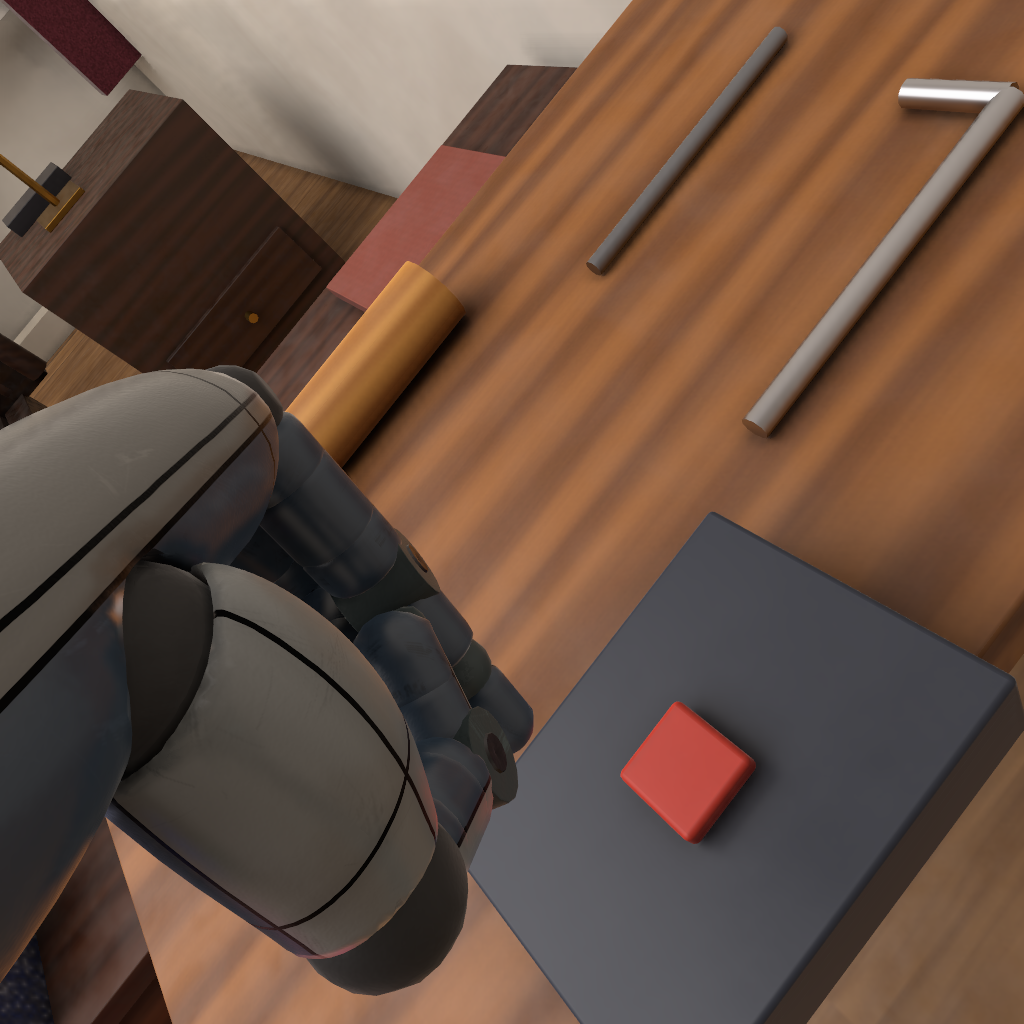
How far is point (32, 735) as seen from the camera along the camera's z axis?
6.0cm

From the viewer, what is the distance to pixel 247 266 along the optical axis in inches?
80.24

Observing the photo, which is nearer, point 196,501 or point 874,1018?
point 196,501

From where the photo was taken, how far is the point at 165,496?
87 millimetres

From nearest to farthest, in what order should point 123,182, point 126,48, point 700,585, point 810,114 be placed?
1. point 700,585
2. point 810,114
3. point 123,182
4. point 126,48

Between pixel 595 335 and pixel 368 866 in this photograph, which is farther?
pixel 595 335

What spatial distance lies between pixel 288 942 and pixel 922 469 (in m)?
0.26

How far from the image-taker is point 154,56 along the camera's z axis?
2.81m

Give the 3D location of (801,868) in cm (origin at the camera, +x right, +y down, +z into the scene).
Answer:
(7.3, 9.0, 20.0)

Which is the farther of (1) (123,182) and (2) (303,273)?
(2) (303,273)

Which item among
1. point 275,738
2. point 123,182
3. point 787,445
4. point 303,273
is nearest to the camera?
point 275,738

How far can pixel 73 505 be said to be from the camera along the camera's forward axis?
7.6 cm

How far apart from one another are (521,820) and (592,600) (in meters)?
0.10

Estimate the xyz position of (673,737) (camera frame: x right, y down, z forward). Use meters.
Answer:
(0.046, 0.064, 0.224)

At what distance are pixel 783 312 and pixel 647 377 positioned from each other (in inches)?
2.51

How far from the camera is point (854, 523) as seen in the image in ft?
0.91

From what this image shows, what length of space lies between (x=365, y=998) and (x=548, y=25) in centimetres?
117.0

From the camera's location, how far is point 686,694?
9.35 inches

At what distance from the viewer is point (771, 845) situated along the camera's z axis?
0.675ft

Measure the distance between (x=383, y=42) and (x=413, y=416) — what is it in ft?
4.39

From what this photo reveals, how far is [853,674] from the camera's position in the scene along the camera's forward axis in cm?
21.4

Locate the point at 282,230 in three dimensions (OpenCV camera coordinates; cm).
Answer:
(-59.3, -72.7, 205.2)

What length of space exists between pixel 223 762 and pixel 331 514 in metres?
0.06
